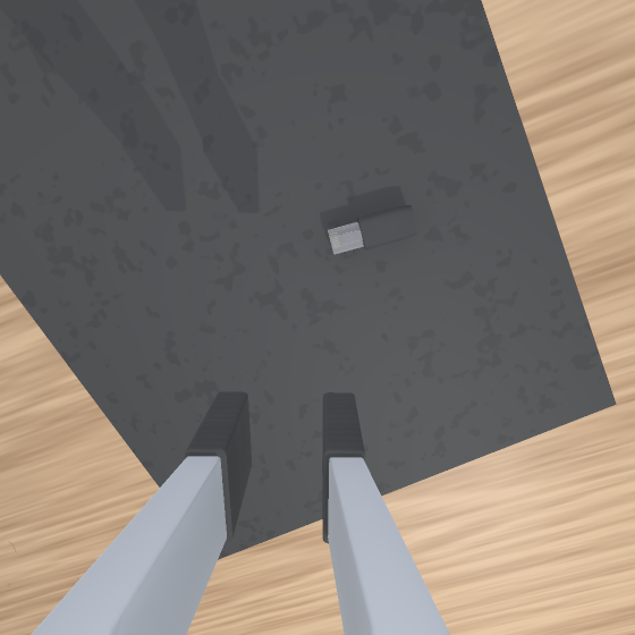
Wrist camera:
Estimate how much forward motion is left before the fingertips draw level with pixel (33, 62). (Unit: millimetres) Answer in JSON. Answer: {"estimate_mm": 95}
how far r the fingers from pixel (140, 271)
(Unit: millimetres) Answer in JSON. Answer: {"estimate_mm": 131}
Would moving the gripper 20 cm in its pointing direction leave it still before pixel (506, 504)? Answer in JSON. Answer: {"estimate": false}
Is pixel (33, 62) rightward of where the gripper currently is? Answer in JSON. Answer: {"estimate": false}
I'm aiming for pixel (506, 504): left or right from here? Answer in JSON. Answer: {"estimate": "right"}
